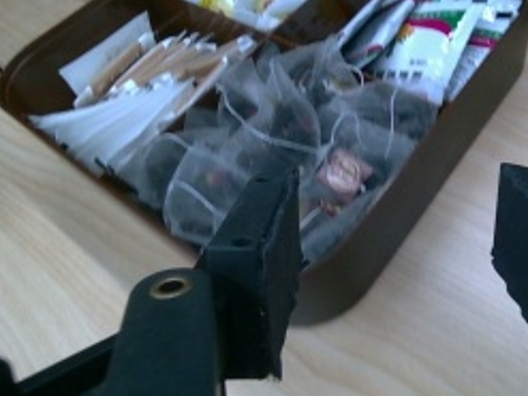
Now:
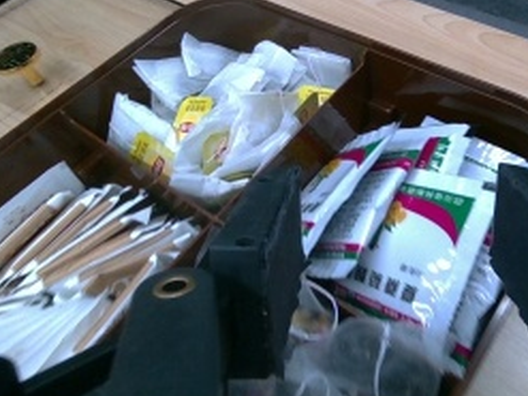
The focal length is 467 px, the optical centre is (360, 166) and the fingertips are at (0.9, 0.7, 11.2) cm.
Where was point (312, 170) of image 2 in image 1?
[338, 23]
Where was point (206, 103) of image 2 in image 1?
out of view
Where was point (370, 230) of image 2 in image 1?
[386, 38]
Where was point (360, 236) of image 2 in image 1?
[378, 40]
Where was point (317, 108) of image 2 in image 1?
out of view
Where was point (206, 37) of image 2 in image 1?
out of view
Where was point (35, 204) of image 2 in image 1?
[127, 44]
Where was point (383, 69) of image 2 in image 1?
out of view
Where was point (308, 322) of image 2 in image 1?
[344, 85]
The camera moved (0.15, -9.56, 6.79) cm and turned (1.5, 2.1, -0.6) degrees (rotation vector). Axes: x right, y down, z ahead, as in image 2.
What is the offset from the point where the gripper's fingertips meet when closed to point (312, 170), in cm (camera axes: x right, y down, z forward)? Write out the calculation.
Match in image 1: (338, 23)
Lens distortion: small
With the camera's turn undone = (338, 23) rotated by (-1.5, -2.1, 0.6) degrees = (322, 36)
Shift in y = 36 - 170 = -134 px
Pixels from centre = 36 - 166 = -130 px
Depth = (focal length × move down - pixels from centre × move ahead) / shift = (467 × (-9.56) - (-130) × 6.79) / (-134) = (-4464.52 - (-882.7)) / (-134) = -3581.82 / (-134) = 26.7 cm
Right of the camera = (x - centre x) × depth / focal length = (312 - 360) × 26.7 / 467 = -2.7 cm
Down from the camera = (y - centre y) × depth / focal length = (170 - 166) × 26.7 / 467 = 0.2 cm
Offset = (right, down, depth) - fingertips = (-2.7, 0.2, 26.7) - (0.9, 0.7, 11.2) = (-3.6, -0.5, 15.5) cm
Would closing now pinch that exact spot? no
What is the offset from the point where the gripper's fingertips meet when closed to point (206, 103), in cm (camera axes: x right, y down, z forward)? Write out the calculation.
Match in image 1: out of view, so can't triangulate
Estimated depth ≈ 26.0 cm
Right of the camera = (x - centre x) × depth / focal length = (206 - 360) × 26.0 / 467 = -8.6 cm
Down from the camera = (y - centre y) × depth / focal length = (103 - 166) × 26.0 / 467 = -3.5 cm
Offset = (right, down, depth) - fingertips = (-8.6, -3.5, 26.0) - (0.9, 0.7, 11.2) = (-9.5, -4.2, 14.8) cm
Would closing now pinch that exact spot? no
